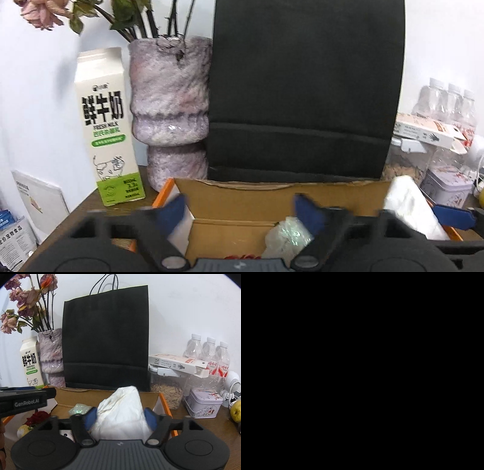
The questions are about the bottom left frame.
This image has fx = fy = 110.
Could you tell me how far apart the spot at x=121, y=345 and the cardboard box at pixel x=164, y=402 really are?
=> ~15.7 cm.
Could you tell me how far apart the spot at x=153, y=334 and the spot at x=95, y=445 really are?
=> ~34.9 cm.
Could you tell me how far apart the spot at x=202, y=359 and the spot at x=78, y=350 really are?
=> ~37.7 cm.
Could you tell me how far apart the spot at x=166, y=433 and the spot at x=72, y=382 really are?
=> ~32.0 cm.
